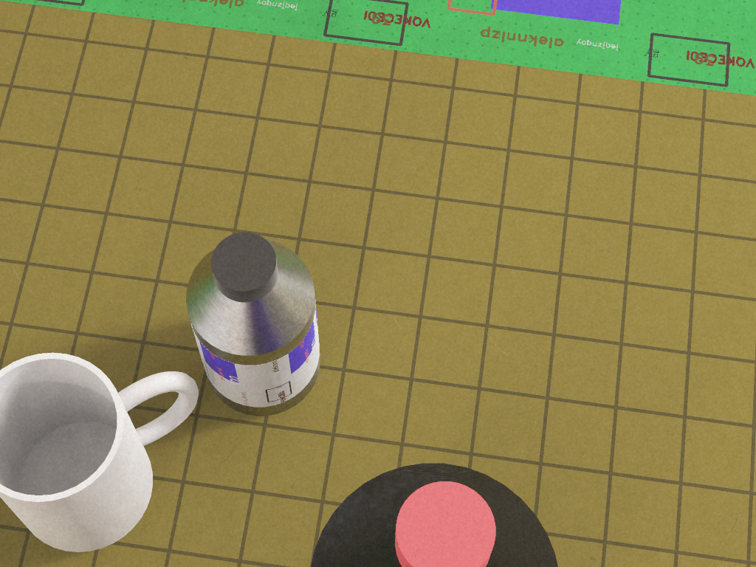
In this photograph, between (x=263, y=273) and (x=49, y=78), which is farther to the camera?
(x=49, y=78)

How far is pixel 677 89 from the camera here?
2.806 feet

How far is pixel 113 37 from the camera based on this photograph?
34.15 inches

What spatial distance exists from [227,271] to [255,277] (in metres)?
0.014

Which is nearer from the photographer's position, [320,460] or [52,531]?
[52,531]

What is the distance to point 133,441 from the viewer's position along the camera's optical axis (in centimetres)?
69.8

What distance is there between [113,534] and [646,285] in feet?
1.046

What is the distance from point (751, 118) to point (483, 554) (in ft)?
1.612

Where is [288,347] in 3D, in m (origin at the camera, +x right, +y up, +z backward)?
(-0.043, -0.031, -0.697)

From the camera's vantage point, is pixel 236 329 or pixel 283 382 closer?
pixel 236 329

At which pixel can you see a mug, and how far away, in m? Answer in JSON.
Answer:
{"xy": [74, 441], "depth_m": 0.762}

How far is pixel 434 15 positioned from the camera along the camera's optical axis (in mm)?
1638

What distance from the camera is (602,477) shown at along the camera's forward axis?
29.94 inches

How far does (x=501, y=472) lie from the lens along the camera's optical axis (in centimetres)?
76.1

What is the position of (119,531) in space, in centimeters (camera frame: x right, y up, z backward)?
(-13.1, -12.6, -73.5)

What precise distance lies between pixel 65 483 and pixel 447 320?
0.222 meters

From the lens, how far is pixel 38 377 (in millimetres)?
699

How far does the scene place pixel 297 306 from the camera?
69.1 centimetres
